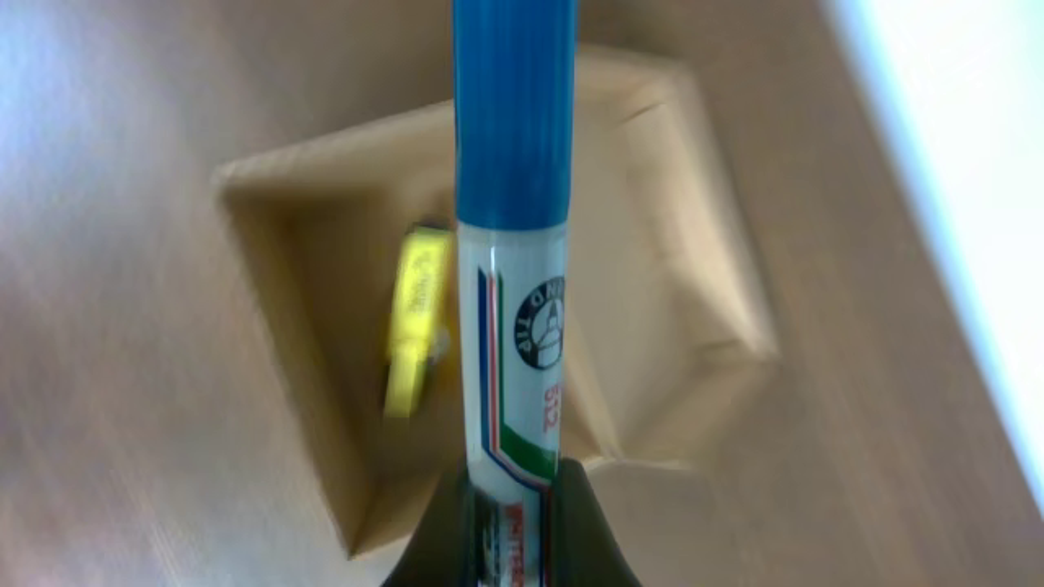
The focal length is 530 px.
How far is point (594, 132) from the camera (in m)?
0.385
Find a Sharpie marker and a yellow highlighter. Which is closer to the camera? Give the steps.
Sharpie marker: pixel (513, 33), depth ≈ 6.1 cm
Yellow highlighter: pixel (429, 242), depth ≈ 33.7 cm
Depths: 6.1 < 33.7
Closer to the camera: Sharpie marker
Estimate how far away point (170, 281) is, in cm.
33.9
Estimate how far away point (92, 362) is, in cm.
33.0
